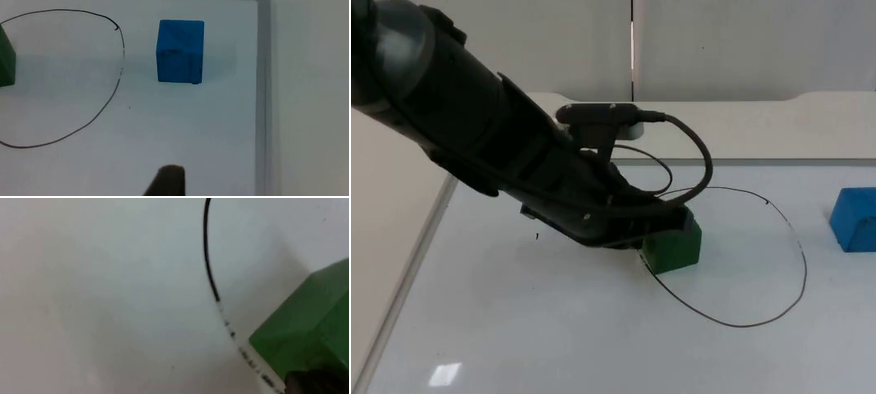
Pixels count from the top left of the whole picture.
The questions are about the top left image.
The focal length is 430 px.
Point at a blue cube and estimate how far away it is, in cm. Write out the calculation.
Location: (180, 50)
Edges: (178, 82), (181, 20)
Apparent size = √((181 − 178)² + (82 − 20)²) = 62 px
Physical size ≈ 6.9 cm
Distance = focal length × physical size / apparent size = 430 × 6.9 / 62 = 47.9 cm
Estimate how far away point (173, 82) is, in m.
0.484
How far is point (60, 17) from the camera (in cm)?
55.7
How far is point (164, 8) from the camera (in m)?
0.567
